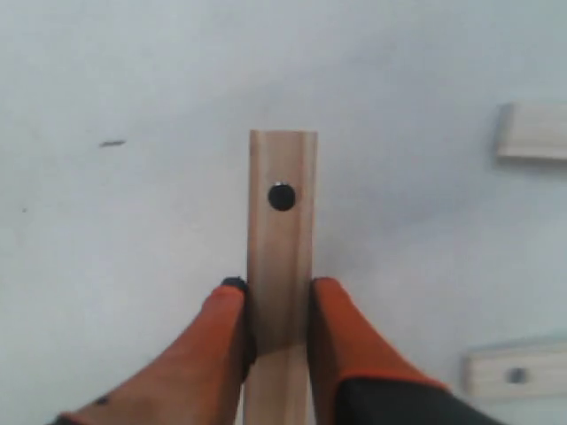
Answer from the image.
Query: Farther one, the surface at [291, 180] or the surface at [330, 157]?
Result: surface at [330, 157]
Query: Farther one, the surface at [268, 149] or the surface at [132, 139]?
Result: surface at [132, 139]
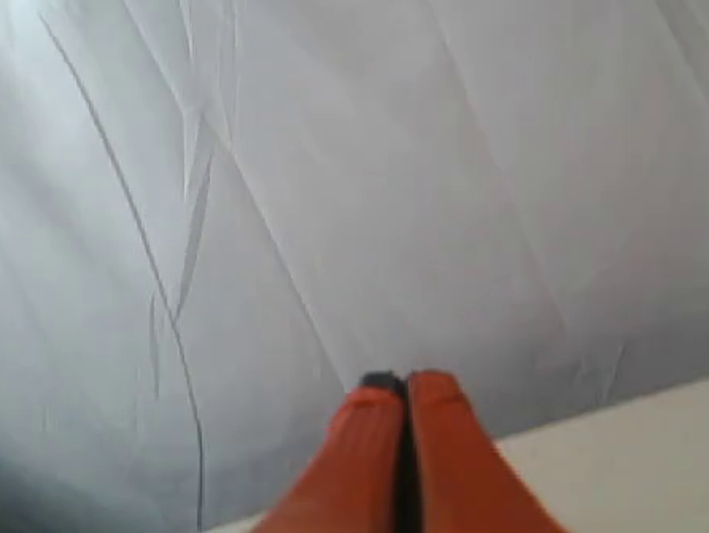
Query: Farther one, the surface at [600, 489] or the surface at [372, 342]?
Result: surface at [372, 342]
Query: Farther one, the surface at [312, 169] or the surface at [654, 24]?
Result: surface at [312, 169]
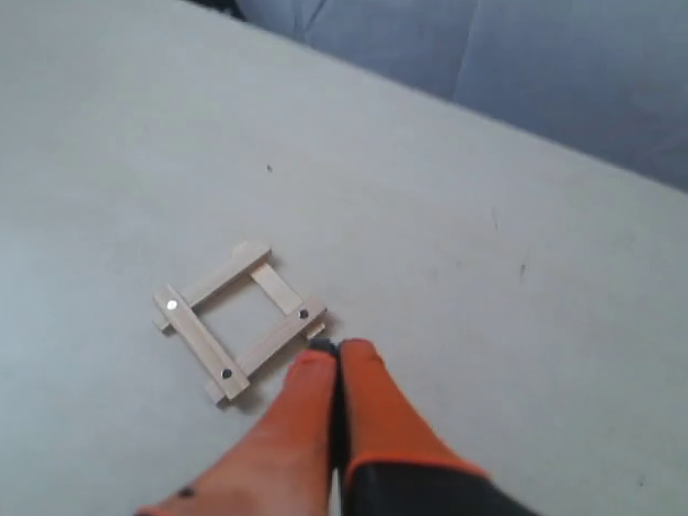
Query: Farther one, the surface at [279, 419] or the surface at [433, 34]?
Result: surface at [433, 34]
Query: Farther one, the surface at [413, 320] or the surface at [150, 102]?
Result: surface at [150, 102]
